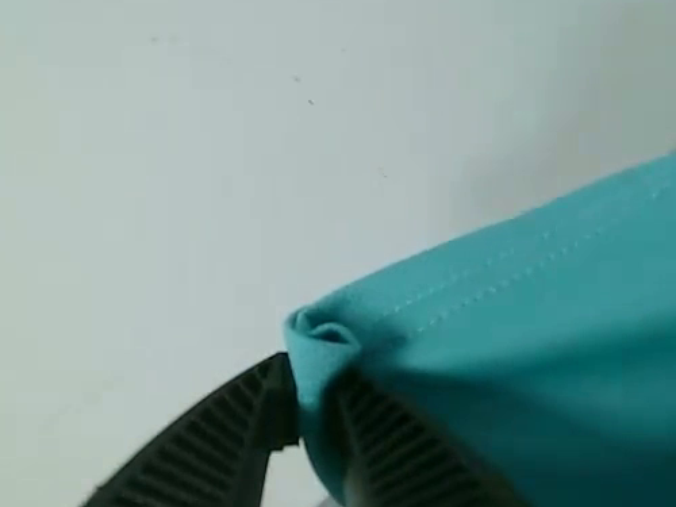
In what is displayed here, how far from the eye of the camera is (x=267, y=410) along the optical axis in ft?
0.374

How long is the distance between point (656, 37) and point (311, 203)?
0.573 feet

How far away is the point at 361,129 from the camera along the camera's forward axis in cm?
27.7

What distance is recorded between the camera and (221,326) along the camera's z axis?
0.304m

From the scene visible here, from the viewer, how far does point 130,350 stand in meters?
0.302

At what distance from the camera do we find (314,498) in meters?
0.316

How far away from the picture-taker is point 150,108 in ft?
0.867

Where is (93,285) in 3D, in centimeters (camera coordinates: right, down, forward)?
(-11.4, 1.5, 28.8)

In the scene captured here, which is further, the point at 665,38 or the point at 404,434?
the point at 665,38

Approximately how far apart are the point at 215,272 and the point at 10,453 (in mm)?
150

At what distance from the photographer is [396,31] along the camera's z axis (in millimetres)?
264

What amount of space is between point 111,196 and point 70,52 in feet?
0.203

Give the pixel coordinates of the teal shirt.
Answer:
(557, 345)

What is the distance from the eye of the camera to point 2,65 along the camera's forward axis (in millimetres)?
256

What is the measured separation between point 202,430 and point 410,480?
1.40 inches

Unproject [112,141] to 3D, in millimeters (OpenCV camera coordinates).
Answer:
(-98, -49, 268)

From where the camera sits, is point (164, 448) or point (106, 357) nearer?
point (164, 448)
